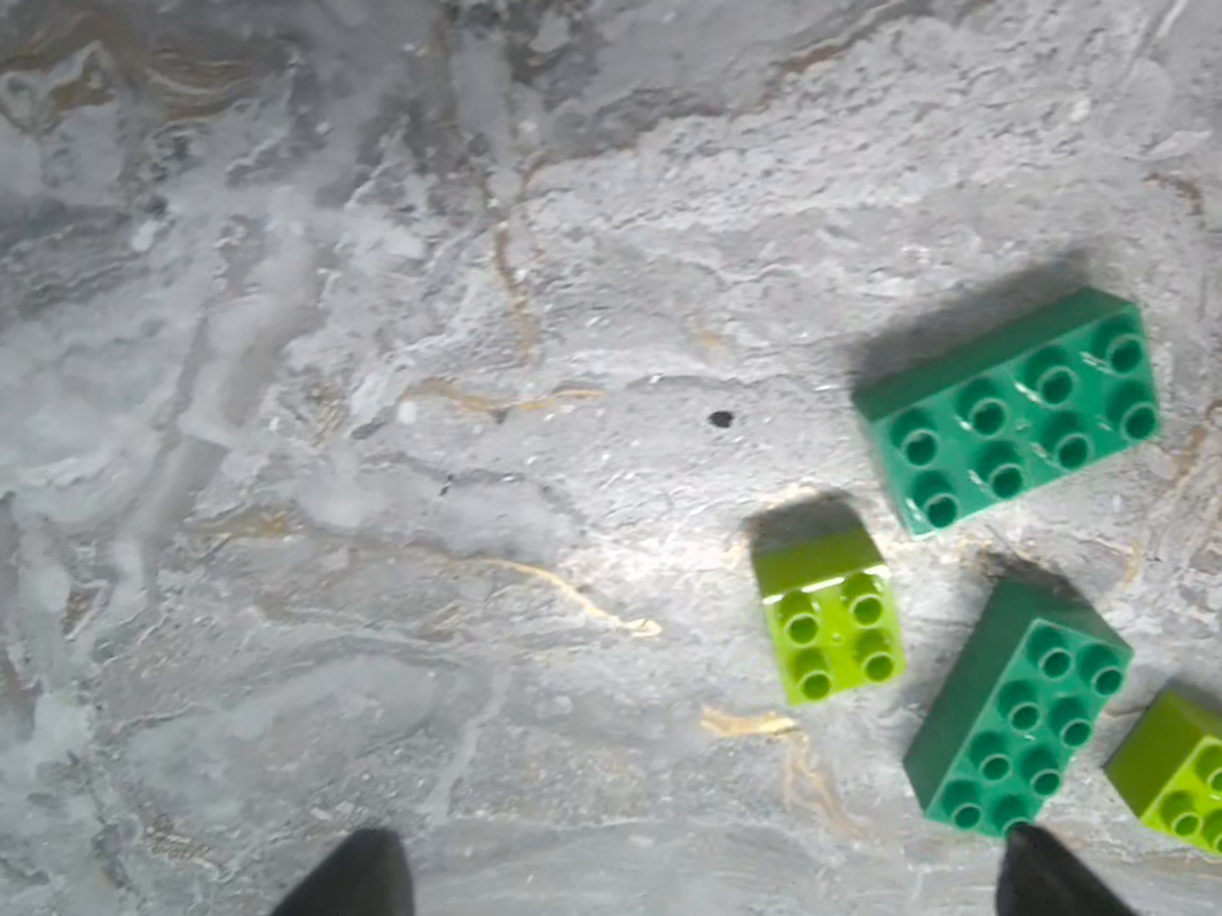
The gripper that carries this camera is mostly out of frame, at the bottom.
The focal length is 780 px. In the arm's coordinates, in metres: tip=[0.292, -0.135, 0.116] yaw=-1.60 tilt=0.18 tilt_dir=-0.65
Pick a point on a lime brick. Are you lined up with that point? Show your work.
Lime brick: pixel (1197, 780)
Where the gripper would land: (662, 523)
Error right in the image ≈ 0.145 m
Error up in the image ≈ -0.071 m
Image right, in the arm's axes = (cos(yaw), sin(yaw)) = (cos(-1.60), sin(-1.60)) = (-0.029, -1.000)
Image up, in the arm's axes = (-sin(yaw), cos(yaw)) = (1.000, -0.029)
Move = error right * image right + error up * image up = 0.145 * (-0.029, -1.000) + (-0.071) * (1.000, -0.029) = (-0.075, -0.143) m
New position = tip + move = (0.292, -0.135) + (-0.075, -0.143) = (0.217, -0.278) m
Distance to move = sqrt((-0.075)^2 + (-0.143)^2) = 0.161 m
Lined up (within 0.02 m)? 0.161 >= 0.02, so no
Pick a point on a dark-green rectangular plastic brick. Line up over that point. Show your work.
Dark-green rectangular plastic brick: pixel (1036, 402)
Where the gripper would land: (662, 523)
Error right in the image ≈ 0.080 m
Error up in the image ≈ 0.033 m
Image right, in the arm's axes = (cos(yaw), sin(yaw)) = (cos(-1.60), sin(-1.60)) = (-0.029, -1.000)
Image up, in the arm's axes = (-sin(yaw), cos(yaw)) = (1.000, -0.029)
Move = error right * image right + error up * image up = 0.080 * (-0.029, -1.000) + 0.033 * (1.000, -0.029) = (0.031, -0.081) m
New position = tip + move = (0.292, -0.135) + (0.031, -0.081) = (0.323, -0.216) m
Distance to move = sqrt(0.031^2 + (-0.081)^2) = 0.087 m
Lined up to begin with (within 0.02 m)? 0.087 >= 0.02, so no
